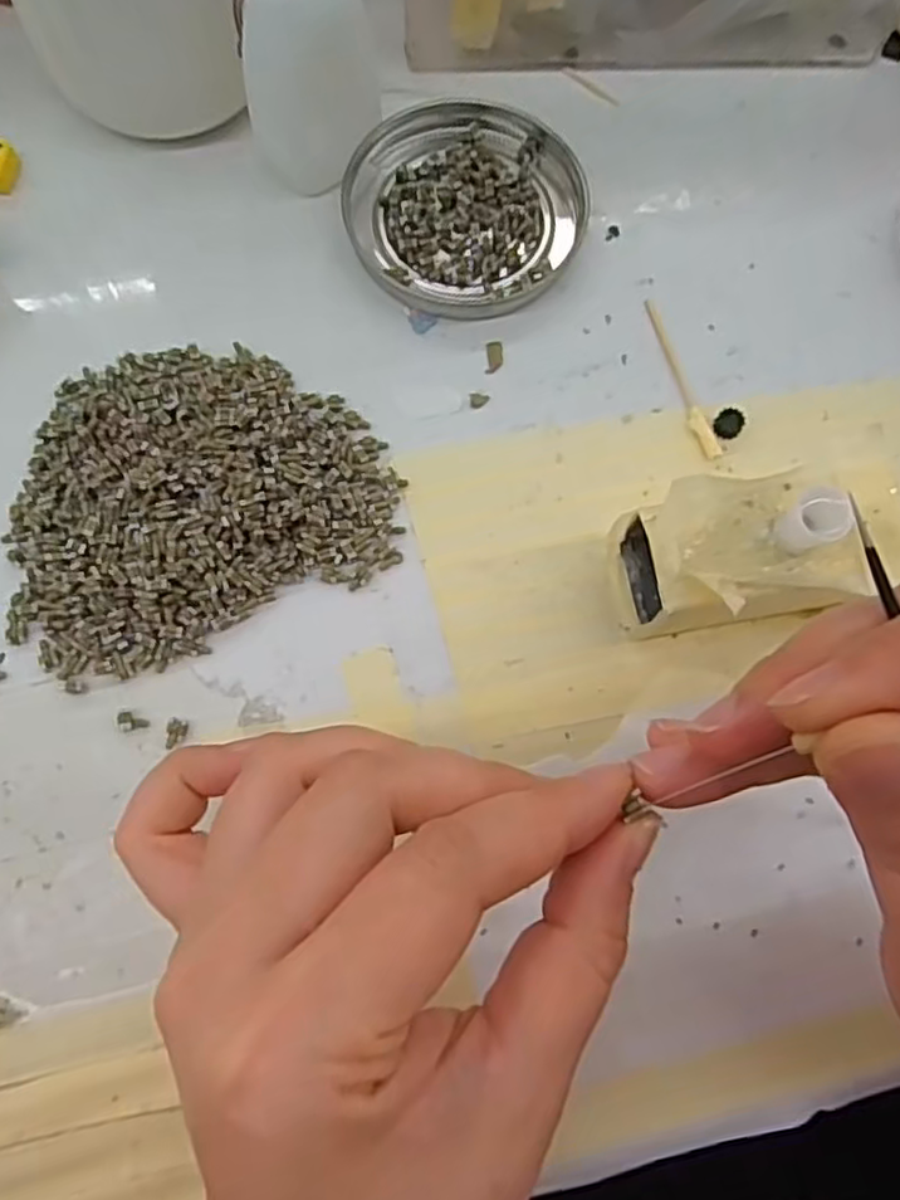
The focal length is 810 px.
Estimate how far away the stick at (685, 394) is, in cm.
26.0
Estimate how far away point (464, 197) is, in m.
0.267
